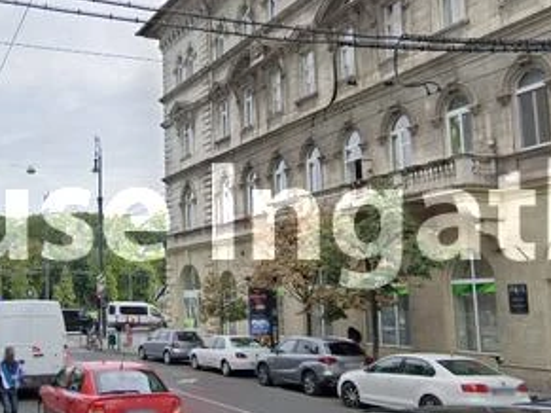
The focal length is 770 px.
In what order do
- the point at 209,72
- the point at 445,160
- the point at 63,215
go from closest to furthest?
1. the point at 445,160
2. the point at 209,72
3. the point at 63,215

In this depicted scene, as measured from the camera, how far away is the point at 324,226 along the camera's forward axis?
2435 centimetres

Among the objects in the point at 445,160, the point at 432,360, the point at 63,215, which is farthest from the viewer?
the point at 63,215

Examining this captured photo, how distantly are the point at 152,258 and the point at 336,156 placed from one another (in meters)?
50.8

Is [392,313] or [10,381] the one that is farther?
[392,313]

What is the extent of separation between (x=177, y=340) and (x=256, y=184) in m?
7.83

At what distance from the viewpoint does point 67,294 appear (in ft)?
250

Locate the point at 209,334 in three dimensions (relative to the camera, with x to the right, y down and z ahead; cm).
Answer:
(-334, 609, 3627)

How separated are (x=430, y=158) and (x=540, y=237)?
428 cm

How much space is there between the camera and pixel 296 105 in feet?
102

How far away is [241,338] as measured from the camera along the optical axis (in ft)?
86.3

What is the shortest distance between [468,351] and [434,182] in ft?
16.7

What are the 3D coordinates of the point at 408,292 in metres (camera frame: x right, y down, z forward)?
(3.57, 2.55, 23.58)

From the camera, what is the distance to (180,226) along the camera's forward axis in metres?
40.1

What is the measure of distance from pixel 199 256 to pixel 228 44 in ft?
33.5

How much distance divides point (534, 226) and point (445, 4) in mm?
7598

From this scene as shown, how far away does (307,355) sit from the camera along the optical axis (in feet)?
69.3

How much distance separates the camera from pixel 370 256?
22974mm

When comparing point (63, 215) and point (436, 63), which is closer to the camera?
point (436, 63)

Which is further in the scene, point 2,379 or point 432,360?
point 432,360

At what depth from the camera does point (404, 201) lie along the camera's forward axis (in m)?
23.4

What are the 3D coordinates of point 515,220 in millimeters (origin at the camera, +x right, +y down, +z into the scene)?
(6047, 433, 22305)

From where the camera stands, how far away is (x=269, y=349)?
25693 millimetres
